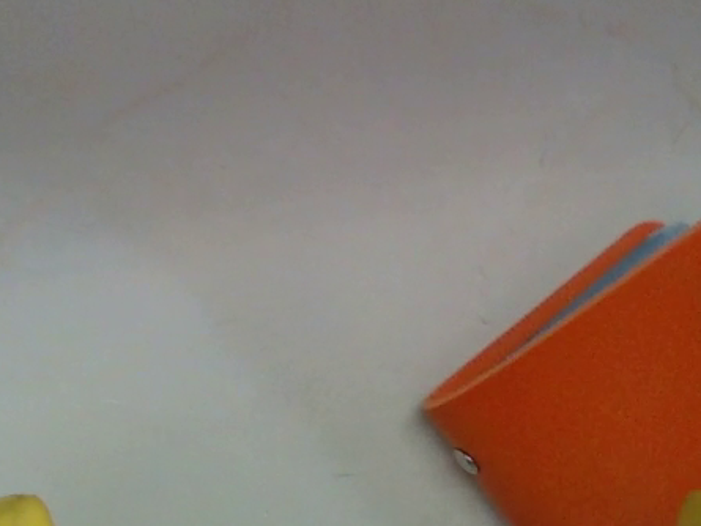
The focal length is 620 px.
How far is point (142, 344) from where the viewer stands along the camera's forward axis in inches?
4.90

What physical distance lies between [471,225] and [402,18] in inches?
1.88

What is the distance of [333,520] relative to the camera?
0.417 ft

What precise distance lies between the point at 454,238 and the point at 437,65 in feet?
0.125

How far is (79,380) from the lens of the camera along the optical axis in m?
0.122

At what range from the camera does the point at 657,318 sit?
0.118 metres

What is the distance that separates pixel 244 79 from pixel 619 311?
89 millimetres

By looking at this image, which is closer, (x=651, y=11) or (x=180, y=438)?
(x=180, y=438)

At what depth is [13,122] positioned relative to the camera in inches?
4.90

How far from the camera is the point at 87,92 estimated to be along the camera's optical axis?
127 mm

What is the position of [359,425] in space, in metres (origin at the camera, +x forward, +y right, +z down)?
(0.129, 0.002, 0.034)

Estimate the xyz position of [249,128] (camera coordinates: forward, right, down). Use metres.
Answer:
(0.131, -0.021, -0.028)

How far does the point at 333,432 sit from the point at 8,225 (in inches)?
3.05

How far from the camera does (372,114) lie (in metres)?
0.135

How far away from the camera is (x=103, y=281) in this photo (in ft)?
0.408

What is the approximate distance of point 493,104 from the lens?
0.139 metres

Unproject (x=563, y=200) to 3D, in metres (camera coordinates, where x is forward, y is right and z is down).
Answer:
(0.139, 0.048, -0.014)

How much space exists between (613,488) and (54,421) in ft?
0.365

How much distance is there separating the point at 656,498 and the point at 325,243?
0.275 feet

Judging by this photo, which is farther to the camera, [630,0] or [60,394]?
[630,0]
